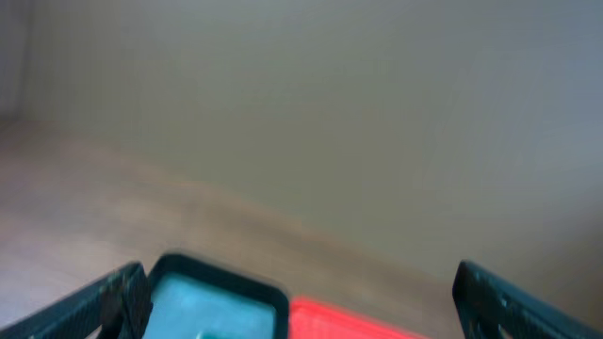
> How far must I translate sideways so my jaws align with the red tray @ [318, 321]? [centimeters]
right 2.5
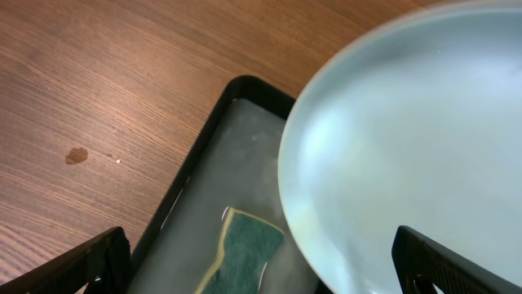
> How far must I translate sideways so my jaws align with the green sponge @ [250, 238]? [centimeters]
left 1.0
